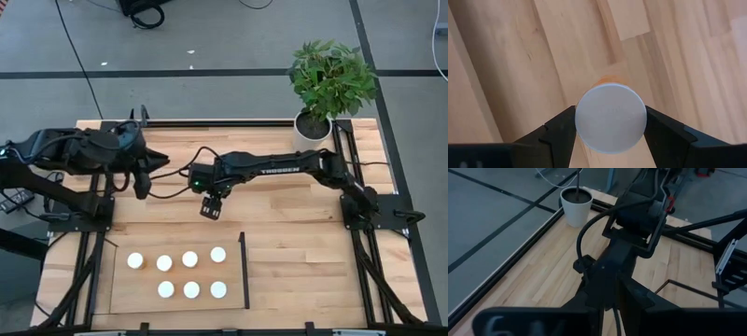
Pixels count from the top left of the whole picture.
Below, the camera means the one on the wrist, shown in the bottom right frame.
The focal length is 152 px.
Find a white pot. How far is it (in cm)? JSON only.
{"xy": [576, 206], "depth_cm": 58.3}
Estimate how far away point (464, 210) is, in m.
1.835
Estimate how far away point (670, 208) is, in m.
2.227
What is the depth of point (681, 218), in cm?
224.3
